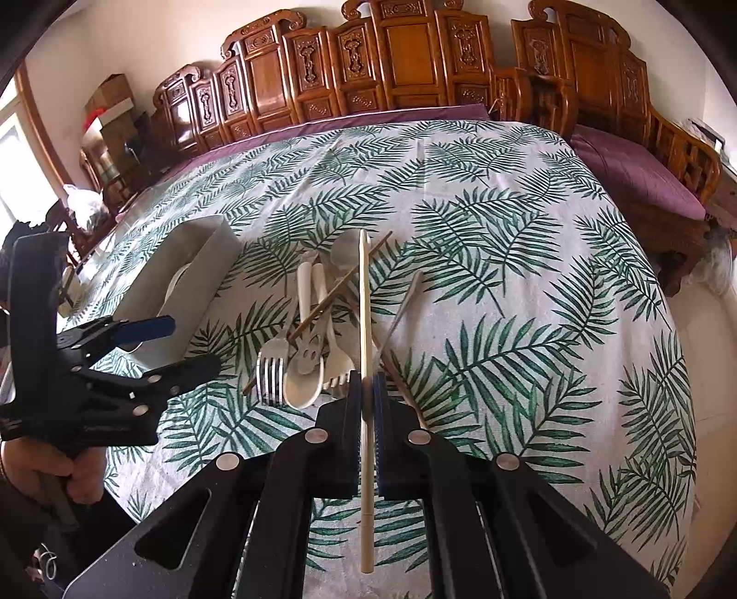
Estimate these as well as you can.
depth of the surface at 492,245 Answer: 26.9 centimetres
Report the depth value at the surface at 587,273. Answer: 22.3 centimetres
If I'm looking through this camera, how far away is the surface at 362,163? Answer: 43.6 centimetres
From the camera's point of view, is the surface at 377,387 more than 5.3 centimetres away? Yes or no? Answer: yes
